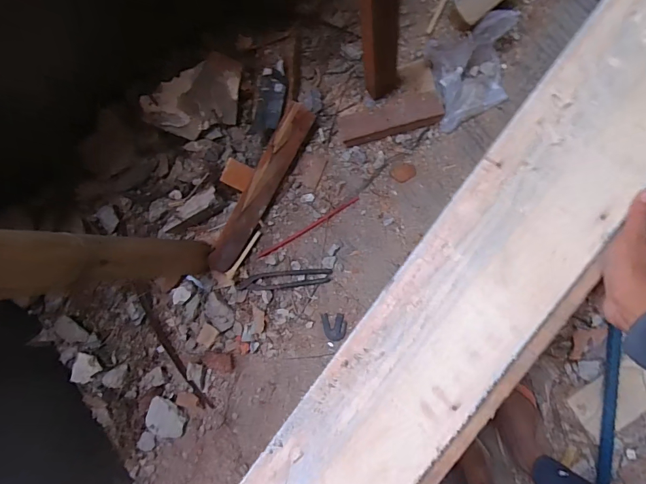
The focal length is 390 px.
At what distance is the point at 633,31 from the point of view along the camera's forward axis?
1.304 feet

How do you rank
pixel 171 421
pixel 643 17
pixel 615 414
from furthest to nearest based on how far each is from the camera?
pixel 171 421 → pixel 615 414 → pixel 643 17

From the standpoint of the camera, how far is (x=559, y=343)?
779mm

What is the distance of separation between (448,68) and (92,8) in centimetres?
72.4

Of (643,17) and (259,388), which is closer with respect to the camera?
(643,17)

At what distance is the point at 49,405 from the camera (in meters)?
1.025

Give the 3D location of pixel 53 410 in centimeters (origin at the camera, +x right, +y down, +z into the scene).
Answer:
(-72.8, 45.6, 104.4)

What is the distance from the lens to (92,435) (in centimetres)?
119.7

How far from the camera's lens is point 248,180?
0.866 m

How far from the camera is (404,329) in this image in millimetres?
429

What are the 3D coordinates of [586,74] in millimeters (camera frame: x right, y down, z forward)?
(275, -176, 404)

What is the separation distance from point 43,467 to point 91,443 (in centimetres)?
17.9

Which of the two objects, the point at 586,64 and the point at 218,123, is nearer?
the point at 586,64

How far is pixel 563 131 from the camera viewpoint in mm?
411

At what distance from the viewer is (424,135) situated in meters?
0.818

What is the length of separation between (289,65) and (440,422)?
738 mm

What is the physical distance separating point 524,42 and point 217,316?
872mm

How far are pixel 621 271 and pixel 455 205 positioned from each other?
168mm

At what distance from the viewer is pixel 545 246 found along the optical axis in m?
0.411

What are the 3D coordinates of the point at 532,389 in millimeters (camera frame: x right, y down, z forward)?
(421, 296, 775)

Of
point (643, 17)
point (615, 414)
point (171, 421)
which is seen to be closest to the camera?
point (643, 17)

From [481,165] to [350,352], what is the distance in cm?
25.4

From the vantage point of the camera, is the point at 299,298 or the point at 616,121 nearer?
the point at 616,121
